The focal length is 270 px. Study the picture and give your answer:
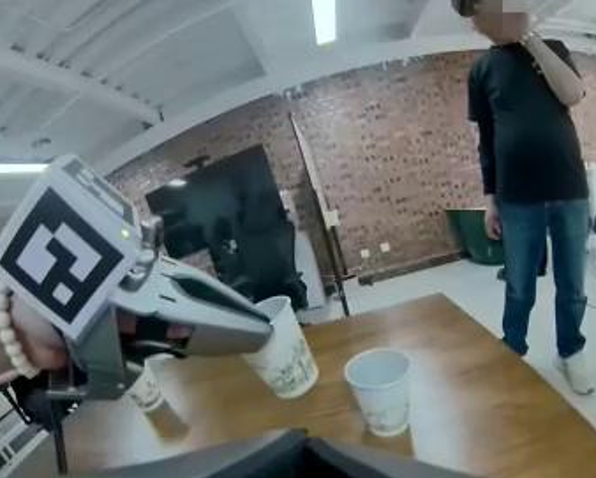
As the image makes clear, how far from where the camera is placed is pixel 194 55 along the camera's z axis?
244.3 cm

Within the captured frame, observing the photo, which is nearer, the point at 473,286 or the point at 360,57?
the point at 473,286

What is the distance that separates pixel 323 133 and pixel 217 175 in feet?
4.294

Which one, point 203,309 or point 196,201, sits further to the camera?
point 196,201

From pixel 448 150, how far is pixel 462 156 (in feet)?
0.599

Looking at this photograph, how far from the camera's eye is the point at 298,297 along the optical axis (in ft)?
6.120

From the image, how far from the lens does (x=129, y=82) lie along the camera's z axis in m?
2.401

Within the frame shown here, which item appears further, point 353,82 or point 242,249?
point 353,82

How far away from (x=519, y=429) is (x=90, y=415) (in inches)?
32.34

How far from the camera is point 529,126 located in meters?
0.762

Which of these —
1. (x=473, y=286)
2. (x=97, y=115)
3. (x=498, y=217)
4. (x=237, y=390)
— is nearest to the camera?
(x=237, y=390)

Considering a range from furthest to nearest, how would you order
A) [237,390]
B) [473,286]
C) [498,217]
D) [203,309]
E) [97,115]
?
[97,115] → [473,286] → [498,217] → [237,390] → [203,309]

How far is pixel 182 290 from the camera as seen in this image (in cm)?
20.8

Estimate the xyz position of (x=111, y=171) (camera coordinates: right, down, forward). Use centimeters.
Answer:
(-248.3, -98.8, 323.7)

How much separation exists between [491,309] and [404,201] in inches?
61.70

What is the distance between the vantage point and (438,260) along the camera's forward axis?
9.480ft

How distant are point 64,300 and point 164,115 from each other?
12.426ft

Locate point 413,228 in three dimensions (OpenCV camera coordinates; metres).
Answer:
(1.306, -0.149, 2.920)

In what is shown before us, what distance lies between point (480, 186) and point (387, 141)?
1.209 m

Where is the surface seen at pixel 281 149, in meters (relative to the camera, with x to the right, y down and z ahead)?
(-0.186, -1.010, 2.996)

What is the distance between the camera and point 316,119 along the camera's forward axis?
2.934m

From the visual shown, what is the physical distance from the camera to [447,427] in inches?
9.15

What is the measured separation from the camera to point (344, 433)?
0.275m
